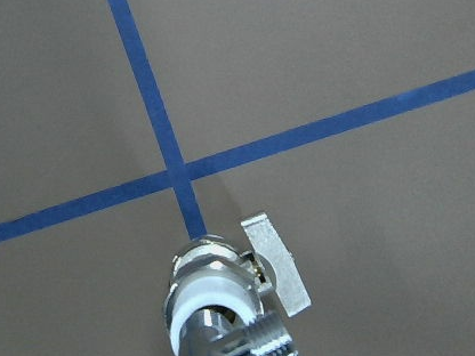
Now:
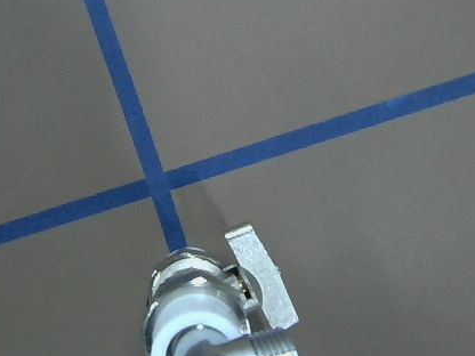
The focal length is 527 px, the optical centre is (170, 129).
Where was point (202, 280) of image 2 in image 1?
[219, 264]
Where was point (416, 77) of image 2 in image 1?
[426, 71]
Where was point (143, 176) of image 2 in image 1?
[164, 167]
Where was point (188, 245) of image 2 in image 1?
[208, 233]
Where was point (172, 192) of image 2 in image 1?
[192, 183]
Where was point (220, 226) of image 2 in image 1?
[238, 215]
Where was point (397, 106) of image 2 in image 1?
[408, 100]
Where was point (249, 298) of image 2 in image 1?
[263, 282]
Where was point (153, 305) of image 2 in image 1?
[173, 286]
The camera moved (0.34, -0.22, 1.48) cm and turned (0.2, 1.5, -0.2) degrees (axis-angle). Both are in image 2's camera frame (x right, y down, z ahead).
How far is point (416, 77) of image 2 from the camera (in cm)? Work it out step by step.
Match in image 1: (426, 71)
Lens distortion: small
With the camera's turn undone = (426, 71) rotated by (-0.2, -1.5, 0.2) degrees = (409, 74)
Parallax in x = 409 - 416 = -7 px, too small to triangulate
Depth by eye ≈ 26.4 cm
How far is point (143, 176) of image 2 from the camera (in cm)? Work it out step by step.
Match in image 1: (164, 167)
Lens distortion: small
With the camera's turn undone = (164, 167) rotated by (-0.2, -1.5, 0.2) degrees = (150, 169)
Parallax in x = 150 - 143 = 7 px, too small to triangulate
Depth by eye ≈ 27.2 cm
